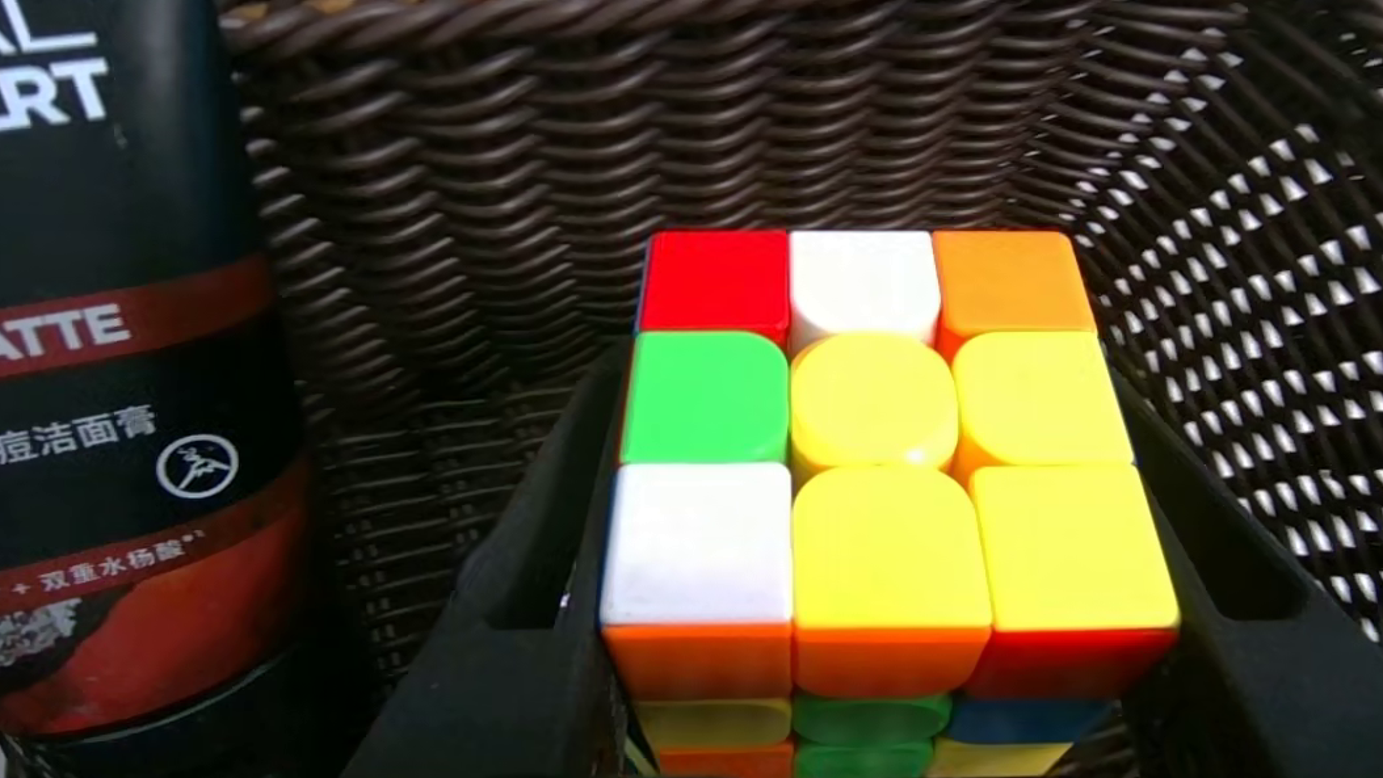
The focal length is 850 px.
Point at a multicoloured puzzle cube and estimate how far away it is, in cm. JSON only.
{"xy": [887, 602], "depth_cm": 8.5}
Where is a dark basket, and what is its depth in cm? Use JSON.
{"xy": [1185, 87], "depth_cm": 17.7}
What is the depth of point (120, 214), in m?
0.101
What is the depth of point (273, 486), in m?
0.122
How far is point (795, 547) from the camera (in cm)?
8.8
